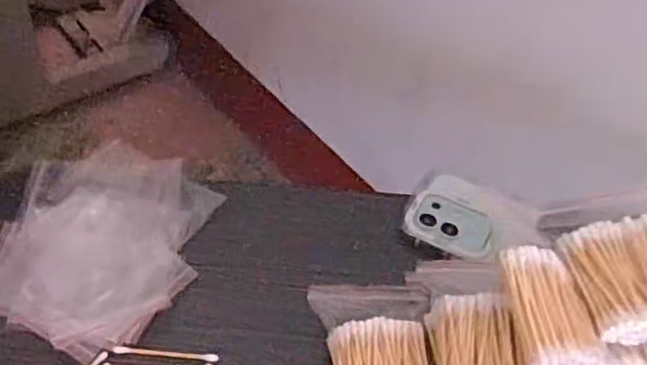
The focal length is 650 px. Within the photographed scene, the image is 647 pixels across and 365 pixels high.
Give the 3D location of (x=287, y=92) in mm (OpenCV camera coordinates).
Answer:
(-65, -152, 1114)

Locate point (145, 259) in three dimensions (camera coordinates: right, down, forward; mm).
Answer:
(-131, 56, 458)

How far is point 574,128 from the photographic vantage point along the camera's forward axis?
2.447 ft

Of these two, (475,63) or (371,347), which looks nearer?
(371,347)

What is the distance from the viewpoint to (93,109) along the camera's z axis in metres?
1.284

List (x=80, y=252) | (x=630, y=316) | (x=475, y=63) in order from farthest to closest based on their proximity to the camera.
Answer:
(x=475, y=63), (x=80, y=252), (x=630, y=316)

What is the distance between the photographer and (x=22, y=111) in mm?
1192

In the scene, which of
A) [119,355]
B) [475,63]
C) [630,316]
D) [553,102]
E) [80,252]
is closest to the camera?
[630,316]

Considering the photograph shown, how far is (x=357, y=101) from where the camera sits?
3.351 ft

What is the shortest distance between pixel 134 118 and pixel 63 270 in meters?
0.887

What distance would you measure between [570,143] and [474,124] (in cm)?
14.3

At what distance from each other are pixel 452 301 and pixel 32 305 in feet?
0.899

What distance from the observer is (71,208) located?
0.481 metres

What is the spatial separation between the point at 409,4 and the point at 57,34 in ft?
2.840

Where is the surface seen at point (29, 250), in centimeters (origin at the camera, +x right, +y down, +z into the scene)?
(-21.5, 4.9, 44.9)

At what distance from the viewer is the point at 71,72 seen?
1.255m

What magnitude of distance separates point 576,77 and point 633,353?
0.418 m

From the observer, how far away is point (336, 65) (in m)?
1.032

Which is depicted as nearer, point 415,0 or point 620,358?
point 620,358

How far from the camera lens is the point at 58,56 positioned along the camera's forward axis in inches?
52.74

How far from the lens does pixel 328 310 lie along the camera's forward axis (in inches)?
16.91

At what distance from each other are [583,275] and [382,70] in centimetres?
62.5

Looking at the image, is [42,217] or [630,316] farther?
[42,217]
